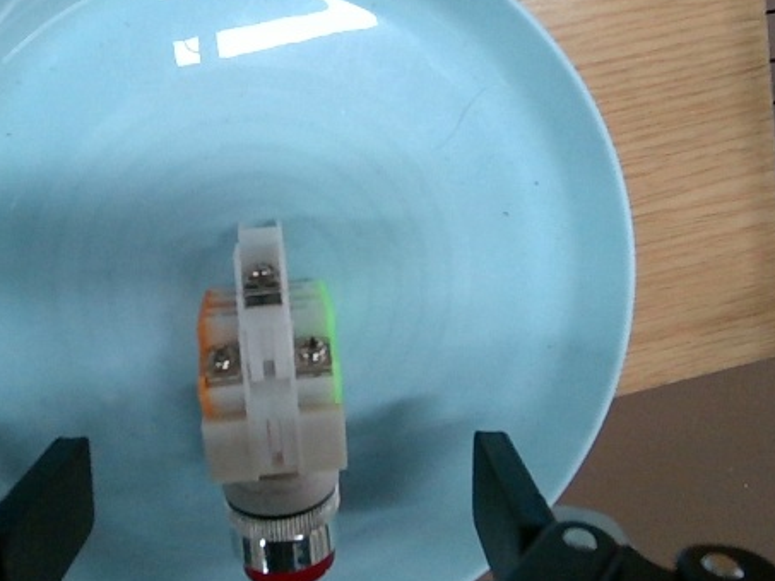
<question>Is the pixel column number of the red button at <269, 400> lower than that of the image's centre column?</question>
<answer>yes</answer>
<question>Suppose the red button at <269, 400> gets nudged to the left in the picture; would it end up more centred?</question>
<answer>no</answer>
